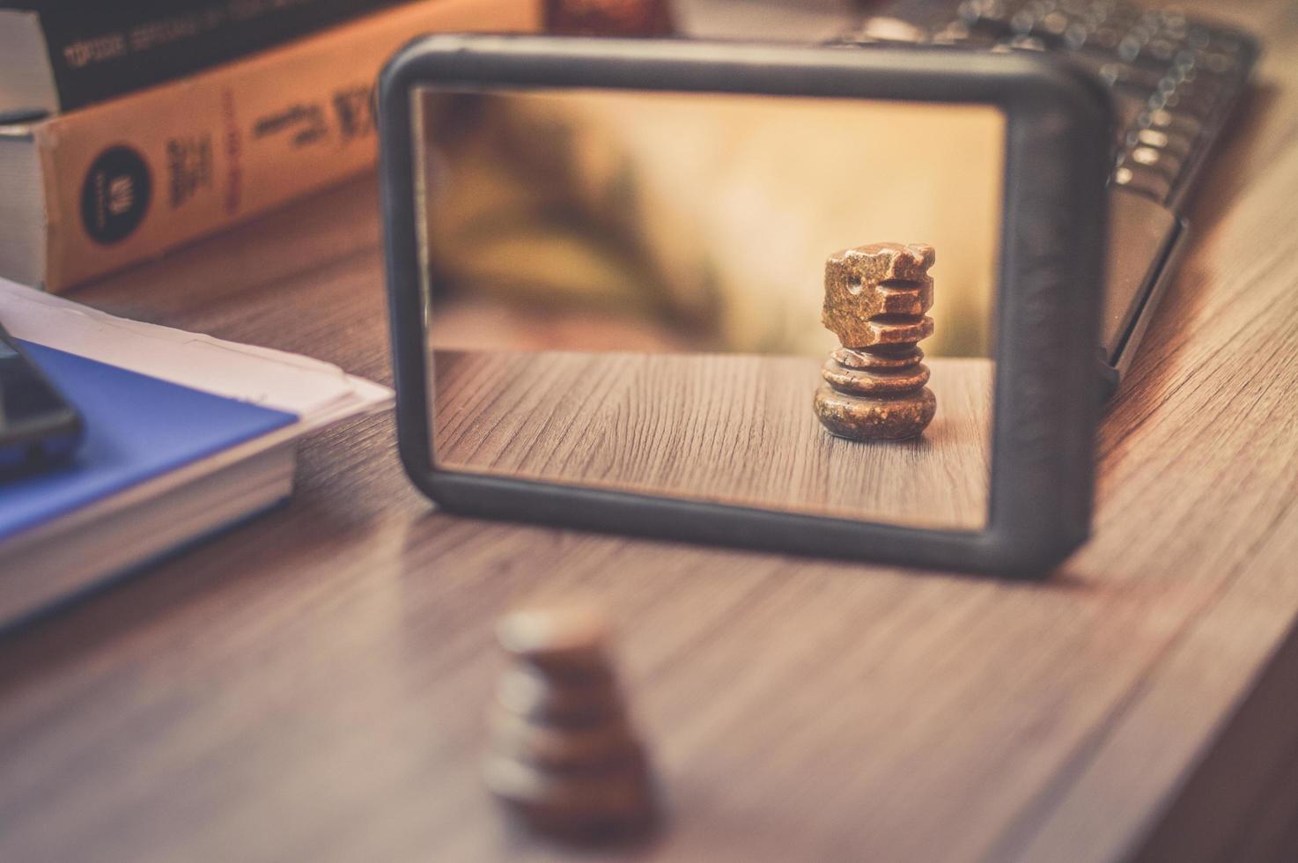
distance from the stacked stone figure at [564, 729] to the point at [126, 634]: 0.085 m
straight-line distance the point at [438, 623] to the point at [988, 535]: 0.091 m
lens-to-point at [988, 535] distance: 0.315 m
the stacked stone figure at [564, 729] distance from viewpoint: 0.267 m
